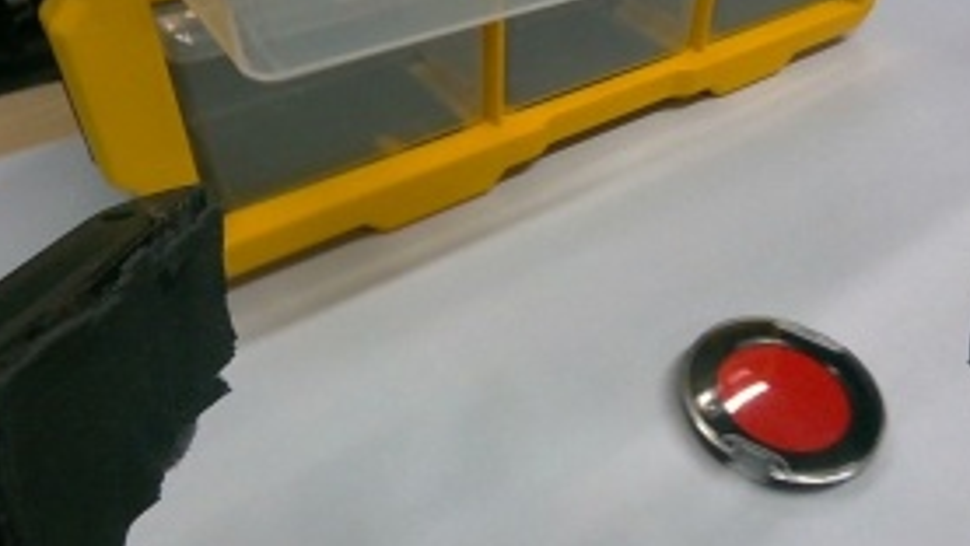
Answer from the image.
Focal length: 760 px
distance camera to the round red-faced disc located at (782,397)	23.4cm
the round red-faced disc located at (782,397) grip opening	4.0cm
